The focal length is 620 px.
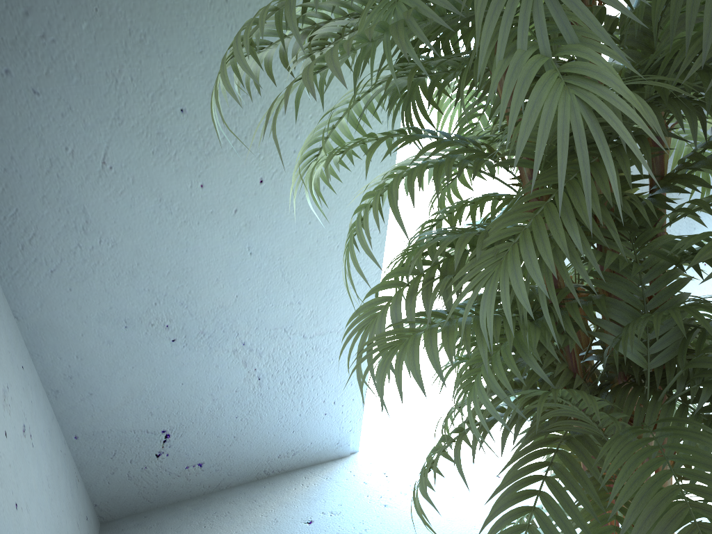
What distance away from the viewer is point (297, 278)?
2001 mm

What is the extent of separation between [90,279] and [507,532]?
4.42 ft

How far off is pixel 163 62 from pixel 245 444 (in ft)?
5.26

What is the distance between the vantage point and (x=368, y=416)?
124 inches

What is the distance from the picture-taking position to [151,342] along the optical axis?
1.96 m

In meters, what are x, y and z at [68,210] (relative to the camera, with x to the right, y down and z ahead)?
(-0.73, -0.14, 1.57)

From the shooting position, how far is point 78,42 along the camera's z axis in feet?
4.36

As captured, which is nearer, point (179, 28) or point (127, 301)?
point (179, 28)

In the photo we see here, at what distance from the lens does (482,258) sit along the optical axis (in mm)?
750

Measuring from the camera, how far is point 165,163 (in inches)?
62.3

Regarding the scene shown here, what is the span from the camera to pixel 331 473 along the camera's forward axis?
2.65 meters

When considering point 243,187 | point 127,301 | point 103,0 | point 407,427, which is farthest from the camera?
point 407,427

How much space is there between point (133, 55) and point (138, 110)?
134mm

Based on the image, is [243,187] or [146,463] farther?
[146,463]

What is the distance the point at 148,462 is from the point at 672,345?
205 cm

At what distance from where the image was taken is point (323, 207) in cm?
185

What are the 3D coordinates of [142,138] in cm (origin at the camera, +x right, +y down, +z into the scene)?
(-52, -32, 152)

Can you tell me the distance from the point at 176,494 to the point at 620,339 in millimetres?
2215

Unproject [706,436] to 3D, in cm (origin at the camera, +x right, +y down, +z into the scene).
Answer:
(40, 19, 70)

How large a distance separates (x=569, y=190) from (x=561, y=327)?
0.24 metres

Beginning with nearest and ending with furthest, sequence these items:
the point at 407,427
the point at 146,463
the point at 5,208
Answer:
the point at 5,208
the point at 146,463
the point at 407,427

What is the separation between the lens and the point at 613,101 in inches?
20.5

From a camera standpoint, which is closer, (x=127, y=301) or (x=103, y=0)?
(x=103, y=0)
